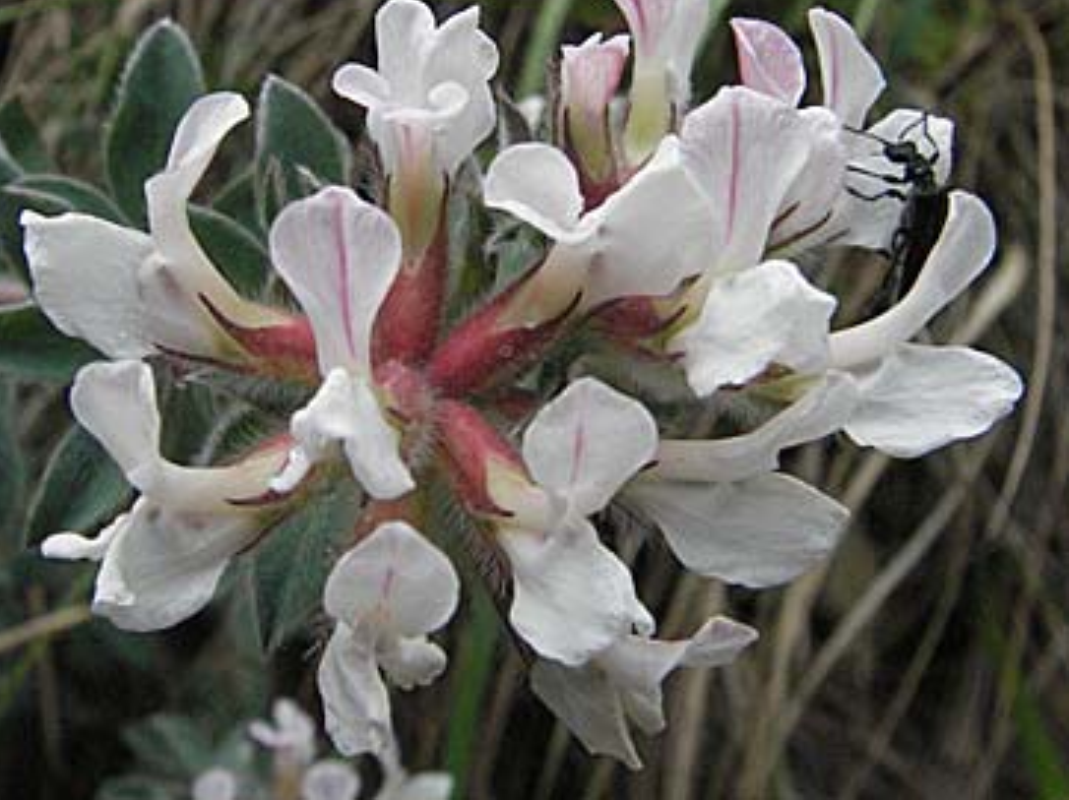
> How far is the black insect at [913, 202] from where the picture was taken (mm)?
About 161 mm
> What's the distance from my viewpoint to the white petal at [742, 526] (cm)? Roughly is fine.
About 15 cm
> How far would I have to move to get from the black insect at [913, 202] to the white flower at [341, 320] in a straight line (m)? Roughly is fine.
About 0.04 m
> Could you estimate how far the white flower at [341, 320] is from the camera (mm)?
About 141 mm
